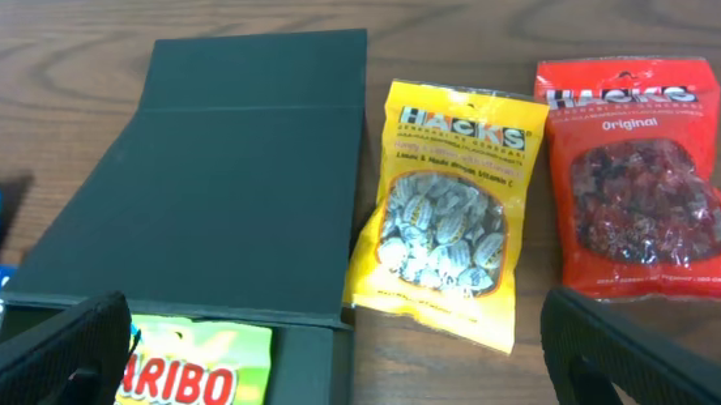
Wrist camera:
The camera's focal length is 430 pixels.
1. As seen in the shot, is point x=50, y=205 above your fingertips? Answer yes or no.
Yes
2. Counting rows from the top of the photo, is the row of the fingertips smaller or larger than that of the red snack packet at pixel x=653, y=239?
Larger
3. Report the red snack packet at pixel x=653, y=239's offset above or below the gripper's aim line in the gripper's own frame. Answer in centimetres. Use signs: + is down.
7.0
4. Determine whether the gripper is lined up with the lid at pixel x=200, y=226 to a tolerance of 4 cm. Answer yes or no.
No
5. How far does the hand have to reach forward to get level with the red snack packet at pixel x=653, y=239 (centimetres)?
13.7
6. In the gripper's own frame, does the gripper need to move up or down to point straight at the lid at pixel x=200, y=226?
down
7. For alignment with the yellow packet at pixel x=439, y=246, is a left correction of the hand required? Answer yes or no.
No
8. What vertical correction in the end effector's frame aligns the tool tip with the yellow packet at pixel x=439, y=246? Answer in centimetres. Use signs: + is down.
8.7
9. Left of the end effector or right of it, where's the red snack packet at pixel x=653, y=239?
right
